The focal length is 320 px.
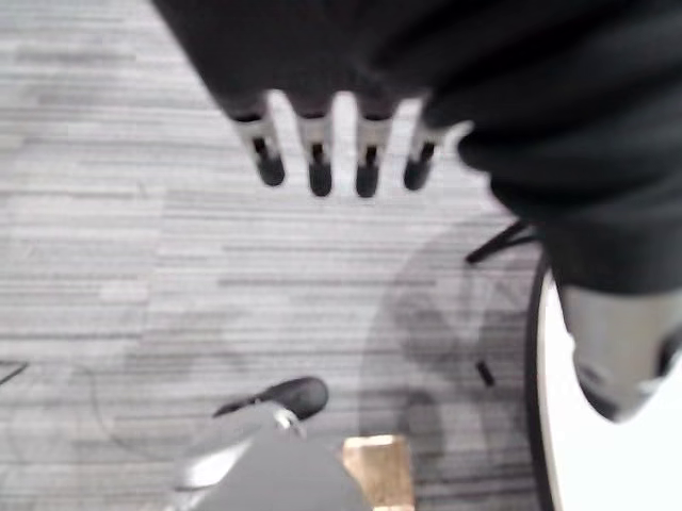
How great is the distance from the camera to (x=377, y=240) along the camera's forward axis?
65.3 centimetres

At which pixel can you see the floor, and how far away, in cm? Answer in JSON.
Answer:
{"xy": [127, 277], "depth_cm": 58.2}

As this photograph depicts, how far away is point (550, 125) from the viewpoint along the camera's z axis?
70mm

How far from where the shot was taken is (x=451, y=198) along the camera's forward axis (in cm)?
70.0

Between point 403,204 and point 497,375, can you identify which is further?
point 403,204

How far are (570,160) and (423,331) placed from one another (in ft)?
1.849

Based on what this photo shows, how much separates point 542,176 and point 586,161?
1.0 centimetres

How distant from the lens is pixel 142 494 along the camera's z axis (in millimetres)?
489

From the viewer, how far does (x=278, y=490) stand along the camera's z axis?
8.41 inches

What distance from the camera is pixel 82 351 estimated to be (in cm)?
53.8

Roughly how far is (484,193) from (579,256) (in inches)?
26.65

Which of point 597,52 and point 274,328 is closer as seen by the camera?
point 597,52

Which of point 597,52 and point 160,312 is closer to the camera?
point 597,52

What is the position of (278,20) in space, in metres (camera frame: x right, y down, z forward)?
(-0.014, -0.047, 0.062)

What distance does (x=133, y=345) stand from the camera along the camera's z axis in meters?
0.548

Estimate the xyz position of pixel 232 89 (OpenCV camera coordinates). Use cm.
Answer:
(-3.1, -4.7, 8.6)

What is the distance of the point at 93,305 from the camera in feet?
1.842

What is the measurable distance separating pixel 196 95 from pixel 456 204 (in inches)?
24.28
